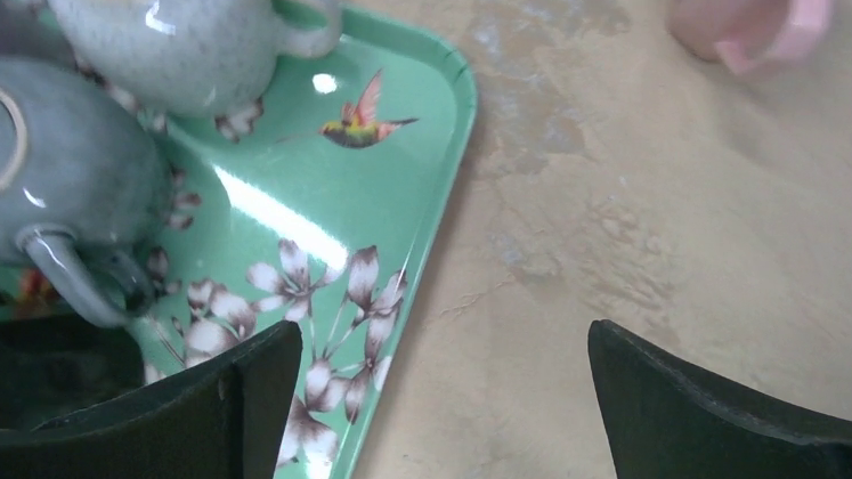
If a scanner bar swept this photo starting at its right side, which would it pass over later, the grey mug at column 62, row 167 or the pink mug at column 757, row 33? the grey mug
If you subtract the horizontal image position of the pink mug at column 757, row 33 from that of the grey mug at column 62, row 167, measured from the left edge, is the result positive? no
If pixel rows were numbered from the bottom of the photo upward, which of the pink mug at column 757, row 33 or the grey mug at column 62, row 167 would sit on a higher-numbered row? the pink mug
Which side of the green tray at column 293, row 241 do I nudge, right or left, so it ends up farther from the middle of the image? right
